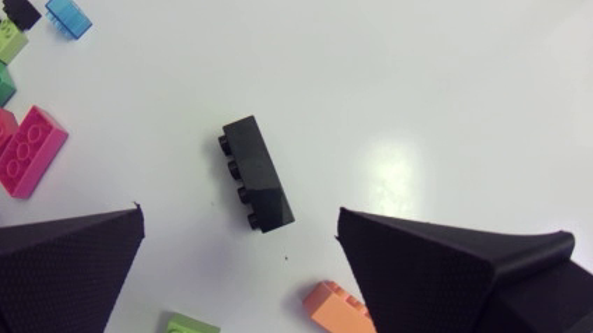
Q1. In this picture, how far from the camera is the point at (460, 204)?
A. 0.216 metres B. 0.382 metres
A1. A.

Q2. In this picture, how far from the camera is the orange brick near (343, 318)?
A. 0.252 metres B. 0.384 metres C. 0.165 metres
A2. C.

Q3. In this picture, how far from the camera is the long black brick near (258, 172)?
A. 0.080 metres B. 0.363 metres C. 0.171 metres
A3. C.

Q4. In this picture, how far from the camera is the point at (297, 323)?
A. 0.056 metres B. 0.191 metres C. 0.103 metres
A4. B.

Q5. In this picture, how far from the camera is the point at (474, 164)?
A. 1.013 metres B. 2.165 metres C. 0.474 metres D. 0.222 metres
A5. D.

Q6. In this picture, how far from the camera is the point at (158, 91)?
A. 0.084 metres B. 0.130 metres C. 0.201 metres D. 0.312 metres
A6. C.

